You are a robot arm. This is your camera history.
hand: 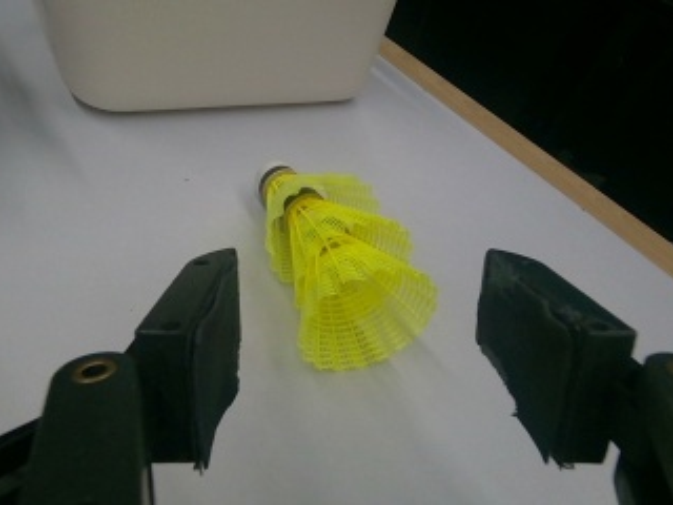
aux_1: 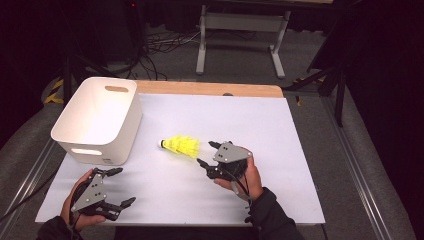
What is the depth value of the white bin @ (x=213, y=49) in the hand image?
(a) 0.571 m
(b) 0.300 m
(b)
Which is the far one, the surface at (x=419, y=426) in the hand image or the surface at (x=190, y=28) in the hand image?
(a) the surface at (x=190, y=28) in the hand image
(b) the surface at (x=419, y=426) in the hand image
(a)
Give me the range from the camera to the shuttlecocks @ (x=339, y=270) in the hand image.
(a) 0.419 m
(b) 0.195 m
(b)
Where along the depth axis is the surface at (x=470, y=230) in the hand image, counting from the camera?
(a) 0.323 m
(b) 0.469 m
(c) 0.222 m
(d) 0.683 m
(a)
